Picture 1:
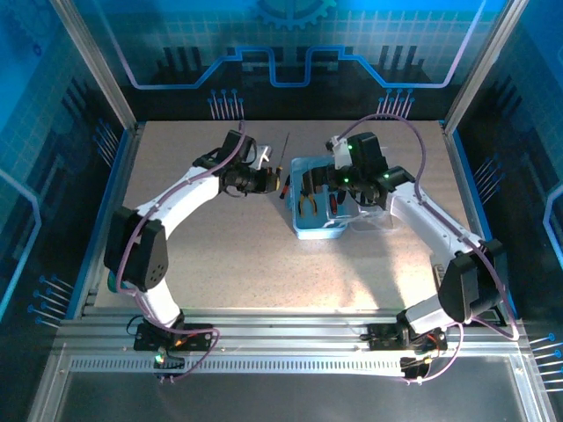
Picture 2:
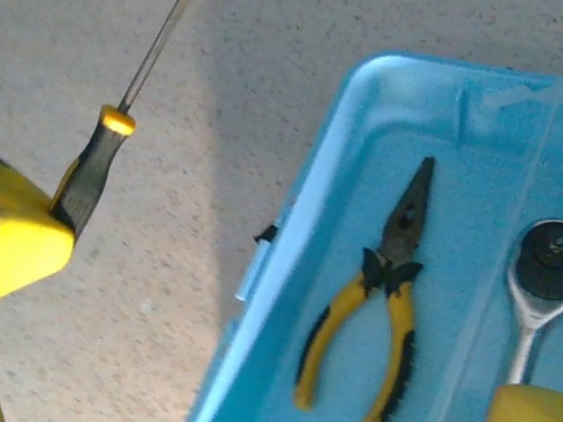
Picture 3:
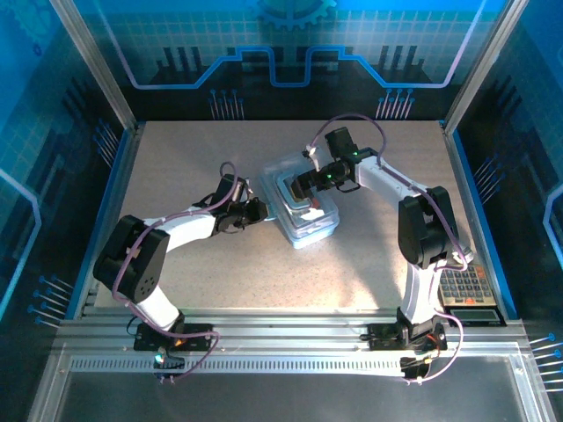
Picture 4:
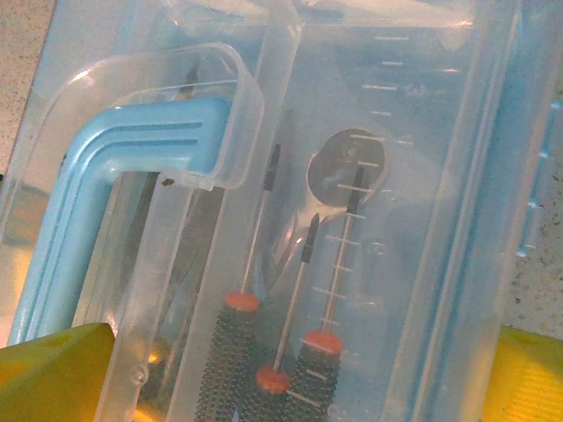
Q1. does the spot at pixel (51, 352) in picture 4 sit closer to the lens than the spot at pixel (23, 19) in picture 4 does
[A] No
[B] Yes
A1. [B] Yes

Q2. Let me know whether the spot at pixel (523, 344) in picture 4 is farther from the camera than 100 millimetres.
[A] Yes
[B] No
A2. [B] No

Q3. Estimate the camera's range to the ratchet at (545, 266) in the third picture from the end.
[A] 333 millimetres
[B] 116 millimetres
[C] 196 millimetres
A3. [C] 196 millimetres

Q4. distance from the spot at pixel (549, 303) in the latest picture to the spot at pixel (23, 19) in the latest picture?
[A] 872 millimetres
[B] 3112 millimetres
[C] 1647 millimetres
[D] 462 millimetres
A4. [D] 462 millimetres

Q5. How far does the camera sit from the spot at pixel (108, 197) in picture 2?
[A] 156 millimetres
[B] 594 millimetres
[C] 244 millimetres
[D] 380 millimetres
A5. [D] 380 millimetres

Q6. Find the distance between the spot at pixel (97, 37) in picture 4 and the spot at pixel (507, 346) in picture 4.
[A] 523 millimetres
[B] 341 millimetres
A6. [B] 341 millimetres

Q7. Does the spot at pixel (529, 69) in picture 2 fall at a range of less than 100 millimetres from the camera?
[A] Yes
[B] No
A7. [B] No

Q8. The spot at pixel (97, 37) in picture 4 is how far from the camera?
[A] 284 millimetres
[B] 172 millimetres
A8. [A] 284 millimetres

